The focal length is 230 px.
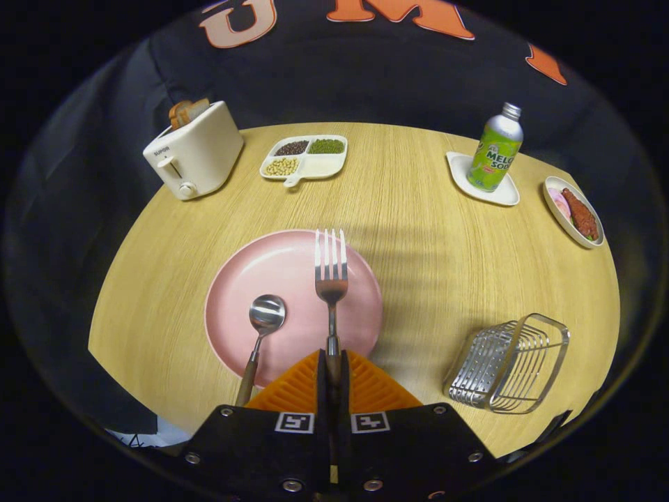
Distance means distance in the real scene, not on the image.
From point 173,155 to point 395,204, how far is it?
1.234ft

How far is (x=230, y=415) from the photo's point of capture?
0.182 ft

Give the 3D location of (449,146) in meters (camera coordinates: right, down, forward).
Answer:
(0.254, -0.269, 0.413)

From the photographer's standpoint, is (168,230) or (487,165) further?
(168,230)

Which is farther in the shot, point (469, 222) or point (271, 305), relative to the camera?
point (469, 222)

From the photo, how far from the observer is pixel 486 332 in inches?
6.67

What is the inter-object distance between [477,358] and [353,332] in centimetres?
13.4

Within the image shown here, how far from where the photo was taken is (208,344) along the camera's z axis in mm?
247

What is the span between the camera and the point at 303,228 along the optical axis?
32.9cm

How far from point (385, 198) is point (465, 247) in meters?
0.149

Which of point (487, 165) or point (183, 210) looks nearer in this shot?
point (487, 165)

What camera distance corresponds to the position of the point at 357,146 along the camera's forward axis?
0.438 metres

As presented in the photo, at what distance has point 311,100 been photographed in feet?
1.750

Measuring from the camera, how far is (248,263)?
0.287 metres

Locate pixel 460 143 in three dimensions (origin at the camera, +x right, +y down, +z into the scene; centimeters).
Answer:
(29.6, -29.5, 42.1)

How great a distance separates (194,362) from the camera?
234 millimetres

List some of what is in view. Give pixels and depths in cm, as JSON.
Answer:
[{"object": "small dish", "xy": [502, 192], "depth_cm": 31.7}, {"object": "plate", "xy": [272, 268], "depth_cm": 28.5}, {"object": "table", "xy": [426, 230], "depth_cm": 30.3}]

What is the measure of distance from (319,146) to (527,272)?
453 millimetres
